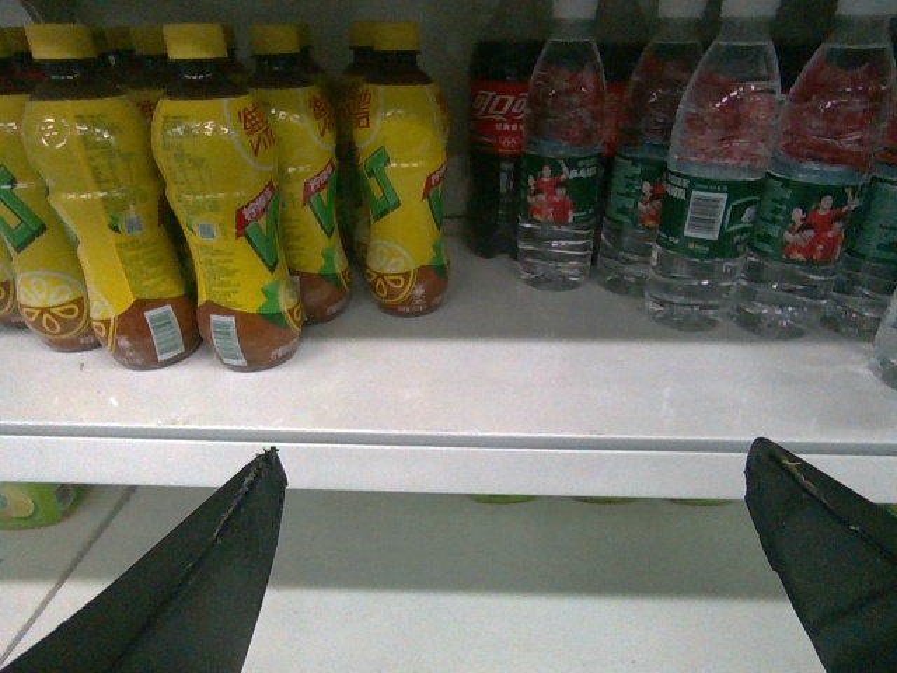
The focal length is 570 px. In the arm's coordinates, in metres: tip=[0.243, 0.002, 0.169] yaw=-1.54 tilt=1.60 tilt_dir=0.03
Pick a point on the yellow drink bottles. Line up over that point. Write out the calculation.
Yellow drink bottles: pixel (226, 196)
Going straight down, the gripper lands: below the image
Offset right in the image ≈ -0.138 m
Offset up in the image ≈ 0.239 m
Image right, in the arm's axes = (cos(yaw), sin(yaw)) = (cos(-1.54), sin(-1.54)) = (0.031, -1.000)
Image up, in the arm's axes = (-sin(yaw), cos(yaw)) = (1.000, 0.031)
Move = offset right * image right + offset up * image up = -0.138 * (0.031, -1.000) + 0.239 * (1.000, 0.031) = (0.235, 0.145) m
Target = tip + move = (0.243, 0.002) + (0.235, 0.145) = (0.478, 0.147) m
Distance to move = sqrt(0.235^2 + 0.145^2) = 0.276 m
Lined up before the move (within 0.02 m)? 0.276 >= 0.02, so no
